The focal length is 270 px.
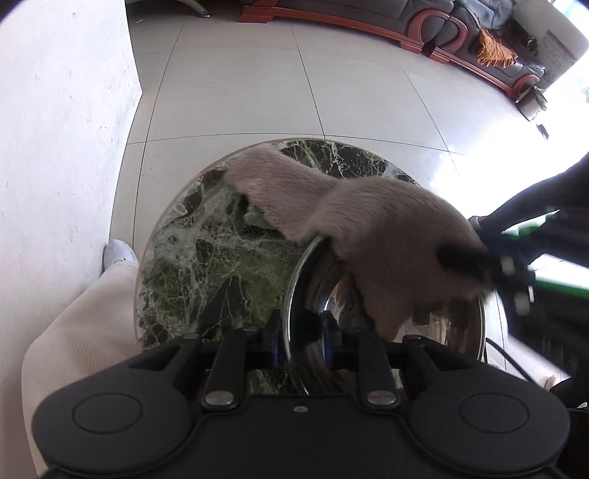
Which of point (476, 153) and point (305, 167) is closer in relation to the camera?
point (305, 167)

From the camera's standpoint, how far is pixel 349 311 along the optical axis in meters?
0.154

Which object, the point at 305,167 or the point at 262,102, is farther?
the point at 262,102

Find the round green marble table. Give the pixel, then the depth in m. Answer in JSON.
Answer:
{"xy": [206, 258], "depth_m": 0.187}

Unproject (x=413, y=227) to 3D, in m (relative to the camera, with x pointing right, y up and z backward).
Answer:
(0.059, 0.014, -0.137)

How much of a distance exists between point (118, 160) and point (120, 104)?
0.623ft

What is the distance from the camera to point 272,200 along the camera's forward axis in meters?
0.187

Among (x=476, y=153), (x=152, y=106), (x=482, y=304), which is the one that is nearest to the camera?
(x=482, y=304)

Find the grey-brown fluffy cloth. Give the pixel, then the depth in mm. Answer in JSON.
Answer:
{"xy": [387, 236], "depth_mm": 139}

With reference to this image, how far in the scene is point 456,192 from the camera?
1.018 m

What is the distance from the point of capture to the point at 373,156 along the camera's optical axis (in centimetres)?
25.3

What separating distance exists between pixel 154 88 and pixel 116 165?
423 millimetres

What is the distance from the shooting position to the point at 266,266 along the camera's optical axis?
19.5cm

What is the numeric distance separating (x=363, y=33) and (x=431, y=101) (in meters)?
0.687

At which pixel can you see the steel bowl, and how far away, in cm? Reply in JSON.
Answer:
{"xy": [457, 332], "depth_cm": 14.4}

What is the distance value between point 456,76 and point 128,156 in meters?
2.111

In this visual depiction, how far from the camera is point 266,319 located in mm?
183

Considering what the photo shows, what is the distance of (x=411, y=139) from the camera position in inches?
41.32

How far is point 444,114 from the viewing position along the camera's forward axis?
47.36 inches

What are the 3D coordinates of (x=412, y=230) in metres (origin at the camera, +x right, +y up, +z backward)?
(0.059, 0.012, -0.138)
